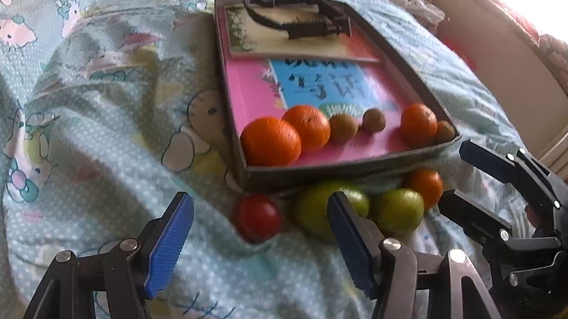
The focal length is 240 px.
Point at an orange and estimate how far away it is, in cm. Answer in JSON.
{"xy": [425, 186], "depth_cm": 17.5}
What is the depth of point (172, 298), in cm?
10.6
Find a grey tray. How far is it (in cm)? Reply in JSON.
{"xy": [344, 168], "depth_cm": 15.8}
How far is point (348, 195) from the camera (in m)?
0.153
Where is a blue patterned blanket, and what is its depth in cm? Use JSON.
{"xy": [87, 112], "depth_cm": 17.7}
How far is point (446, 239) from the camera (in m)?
0.161
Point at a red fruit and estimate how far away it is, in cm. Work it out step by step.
Position in the image: (258, 217)
Opposite edges: (236, 229), (276, 205)
Size in the image = √((276 - 236)² + (229 - 205)²) = 47 px
Real size ≈ 2.9 cm
Distance from the camera = focal length × real size / size in the image = 240 × 2.9 / 47 = 14.8 cm
